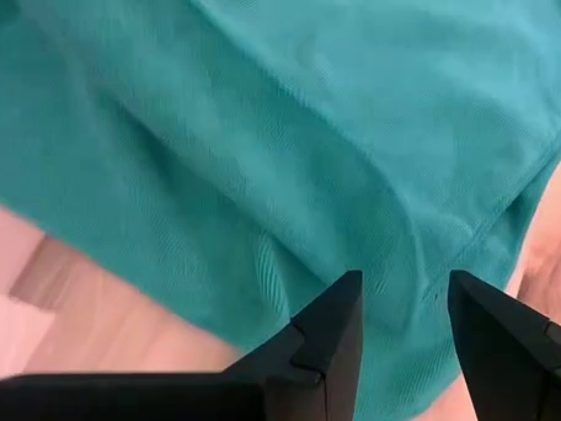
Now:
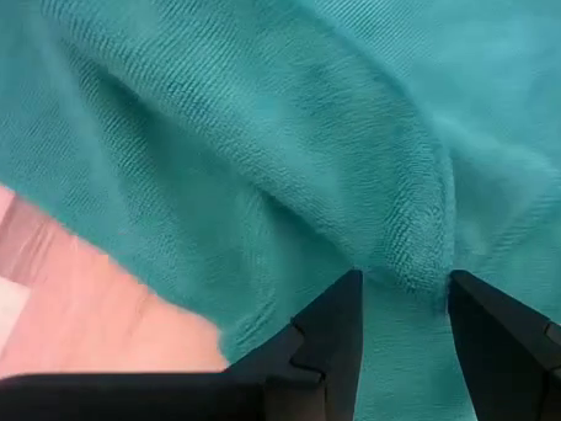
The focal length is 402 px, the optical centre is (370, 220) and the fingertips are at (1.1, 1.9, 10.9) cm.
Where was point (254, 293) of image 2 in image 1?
[262, 315]
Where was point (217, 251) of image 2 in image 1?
[229, 278]
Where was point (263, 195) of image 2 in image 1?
[272, 238]
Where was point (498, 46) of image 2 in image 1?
[429, 144]
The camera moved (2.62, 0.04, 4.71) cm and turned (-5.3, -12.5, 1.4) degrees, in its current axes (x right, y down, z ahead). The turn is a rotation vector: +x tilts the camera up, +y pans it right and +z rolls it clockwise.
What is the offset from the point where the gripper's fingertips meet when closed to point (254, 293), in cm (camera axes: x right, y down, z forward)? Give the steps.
Same point in image 1: (262, 315)
Lens distortion: small
With the camera's turn undone = (262, 315) rotated by (5.3, 12.5, -1.4) degrees = (355, 275)
Disparity in x = 355 − 254 = 101 px
Pixels from centre = 355 − 370 = -15 px
Depth = (focal length × move right − pixels from centre × move ahead) / disparity = (402 × 2.62 − (-15) × 4.71) / 101 = (1053.24 − (-70.65)) / 101 = 1123.89 / 101 = 11.1 cm
Right of the camera = (x − centre x) × depth / focal length = (254 − 370) × 11.1 / 402 = -3.2 cm
Down from the camera = (y − centre y) × depth / focal length = (293 − 220) × 11.1 / 402 = 2.0 cm
Offset = (right, down, depth) − fingertips = (-3.2, 2.0, 11.1) − (1.1, 1.9, 10.9) = (-4.3, 0.1, 0.2) cm
Between the fingers? maybe
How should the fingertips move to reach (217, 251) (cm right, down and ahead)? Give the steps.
Same point in image 1: (229, 278)
Lens distortion: small
With the camera's turn undone = (229, 278) rotated by (5.3, 12.5, -1.4) degrees = (324, 241)
Disparity in x = 324 − 217 = 107 px
Pixels from centre = 324 − 370 = -46 px
Depth = (focal length × move right − pixels from centre × move ahead) / disparity = (402 × 2.62 − (-46) × 4.71) / 107 = (1053.24 − (-216.66)) / 107 = 1269.9 / 107 = 11.9 cm
Right of the camera = (x − centre x) × depth / focal length = (217 − 370) × 11.9 / 402 = -4.5 cm
Down from the camera = (y − centre y) × depth / focal length = (251 − 220) × 11.9 / 402 = 0.9 cm
Offset = (right, down, depth) − fingertips = (-4.5, 0.9, 11.9) − (1.1, 1.9, 10.9) = (-5.6, -1.0, 1.0) cm
Between the fingers? no
